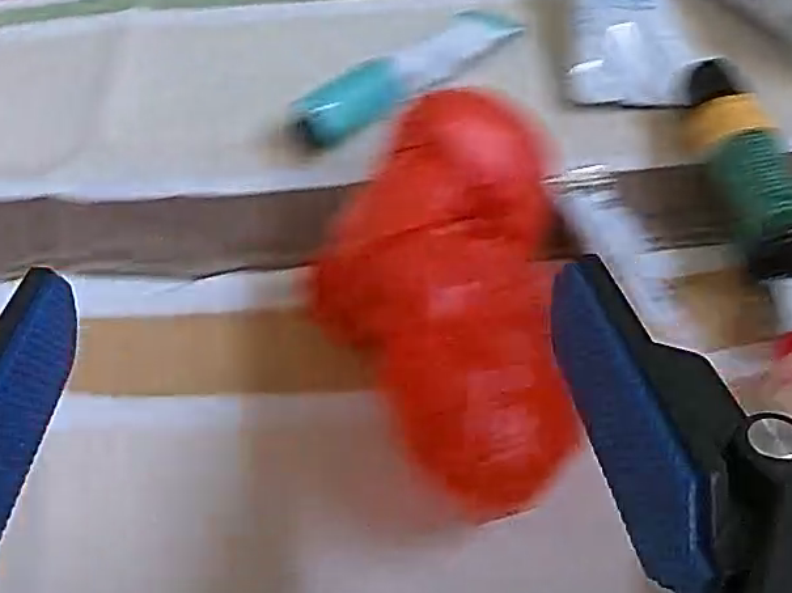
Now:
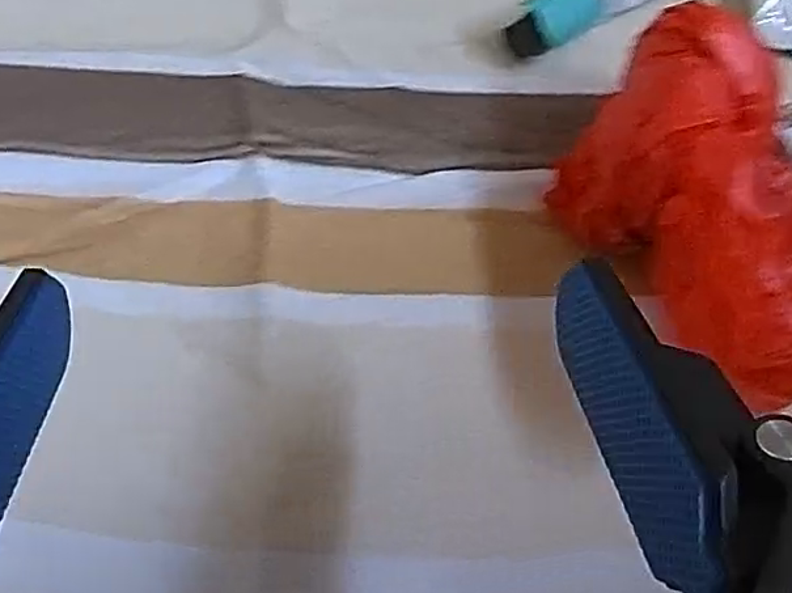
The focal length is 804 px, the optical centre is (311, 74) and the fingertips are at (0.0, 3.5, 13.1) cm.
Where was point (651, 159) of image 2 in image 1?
[370, 264]
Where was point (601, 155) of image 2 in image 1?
[342, 256]
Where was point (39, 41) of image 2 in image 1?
out of view
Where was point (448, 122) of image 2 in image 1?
[230, 225]
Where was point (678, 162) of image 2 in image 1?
[387, 270]
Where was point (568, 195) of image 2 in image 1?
[321, 295]
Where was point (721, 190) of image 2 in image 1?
[425, 296]
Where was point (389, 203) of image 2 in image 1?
[164, 310]
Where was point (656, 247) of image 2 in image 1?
[377, 354]
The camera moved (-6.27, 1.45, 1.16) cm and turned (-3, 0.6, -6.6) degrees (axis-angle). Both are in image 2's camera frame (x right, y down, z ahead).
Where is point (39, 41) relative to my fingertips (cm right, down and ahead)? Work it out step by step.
Same point in image 1: out of view, so can't triangulate
Depth by eye ≈ 22.7 cm
Right of the camera ≈ -8.0 cm
Down from the camera ≈ -1.0 cm
From the fingertips = (right, down, depth) − fingertips = (-8.0, -1.0, 22.7) − (0.0, 3.5, 13.1) = (-8.0, -4.5, 9.6) cm
If I closed now, would that point be between the fingertips? no
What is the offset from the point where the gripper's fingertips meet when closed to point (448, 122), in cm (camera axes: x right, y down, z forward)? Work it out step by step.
Same point in image 1: (230, 225)
Lens distortion: small
Corrected for the turn = (230, 225) rotated by (3, -0.6, 6.6) degrees = (208, 171)
Parallax in x = 208 − 448 = -240 px
Pixels from centre = 208 − 311 = -103 px
Depth = (focal length × move right − pixels from centre × move ahead) ÷ parallax = (804 × (-6.27) − (-103) × 1.16) ÷ (-240) = (-5041.08 − (-119.48)) ÷ (-240) = -4921.6 ÷ (-240) = 20.5 cm
Right of the camera = (x − centre x) × depth ÷ focal length = (448 − 311) × 20.5 ÷ 804 = 3.5 cm
Down from the camera = (y − centre y) × depth ÷ focal length = (122 − 74) × 20.5 ÷ 804 = 1.2 cm
From the fingertips = (right, down, depth) − fingertips = (3.5, 1.2, 20.5) − (0.0, 3.5, 13.1) = (3.5, -2.3, 7.4) cm
If I closed now, would that point be between the fingertips? no
